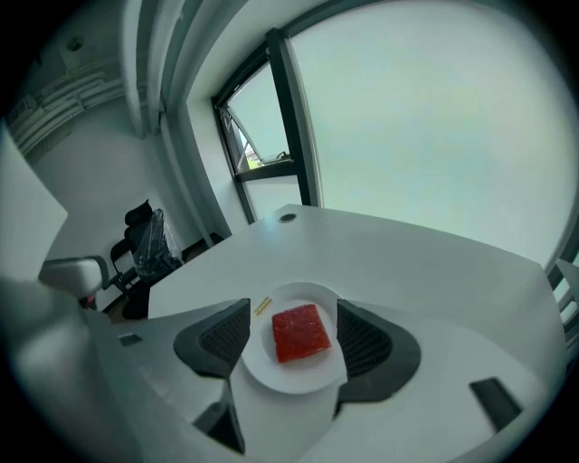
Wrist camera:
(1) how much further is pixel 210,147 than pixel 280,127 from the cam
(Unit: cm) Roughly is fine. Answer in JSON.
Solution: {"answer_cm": 16}
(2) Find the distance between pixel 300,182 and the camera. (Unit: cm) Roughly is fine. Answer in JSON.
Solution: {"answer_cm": 79}
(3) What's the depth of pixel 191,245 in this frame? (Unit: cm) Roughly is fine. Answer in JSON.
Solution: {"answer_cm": 189}
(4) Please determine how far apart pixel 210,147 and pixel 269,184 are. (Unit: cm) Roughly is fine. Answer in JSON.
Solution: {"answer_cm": 69}
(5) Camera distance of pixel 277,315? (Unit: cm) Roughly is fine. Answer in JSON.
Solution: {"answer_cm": 16}
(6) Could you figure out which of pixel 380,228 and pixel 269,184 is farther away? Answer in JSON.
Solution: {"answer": "pixel 269,184"}
